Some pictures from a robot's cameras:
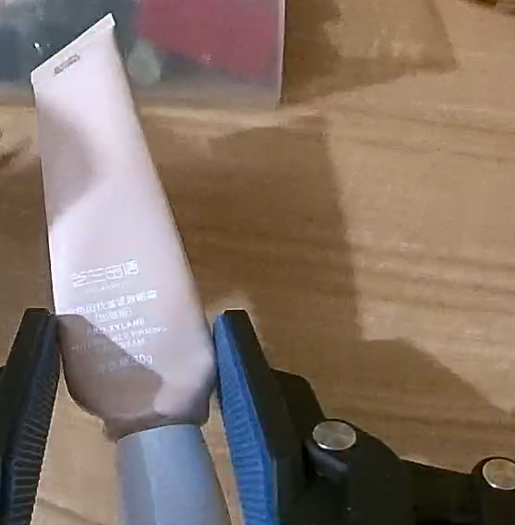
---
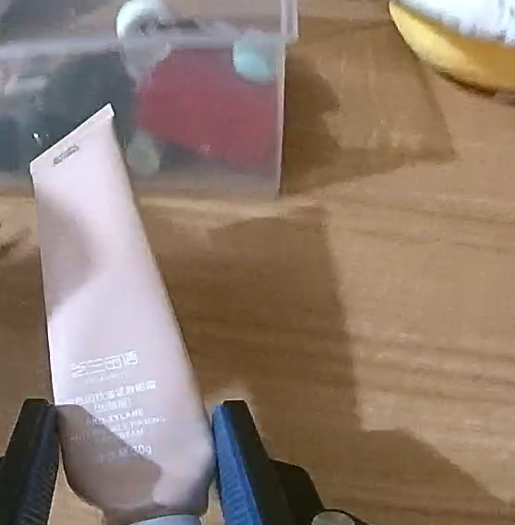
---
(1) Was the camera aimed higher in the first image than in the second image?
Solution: no
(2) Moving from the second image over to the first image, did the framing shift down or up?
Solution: down
